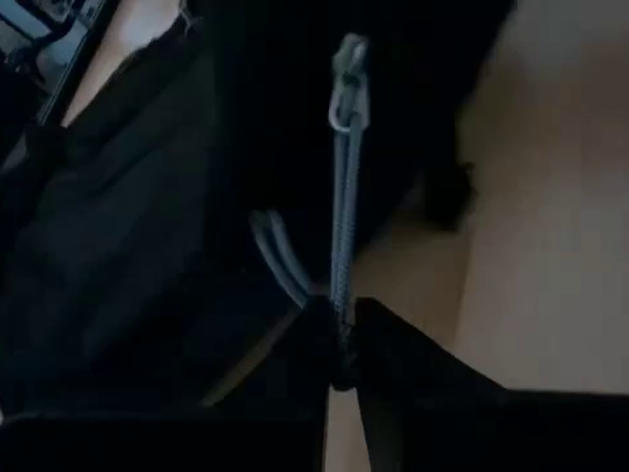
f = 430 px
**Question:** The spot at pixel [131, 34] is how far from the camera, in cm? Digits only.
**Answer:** 50.2

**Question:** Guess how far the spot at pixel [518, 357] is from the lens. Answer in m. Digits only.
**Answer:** 0.193

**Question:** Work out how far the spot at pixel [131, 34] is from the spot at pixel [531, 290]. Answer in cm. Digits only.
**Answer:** 51.7

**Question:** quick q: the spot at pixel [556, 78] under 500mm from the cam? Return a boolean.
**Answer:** True

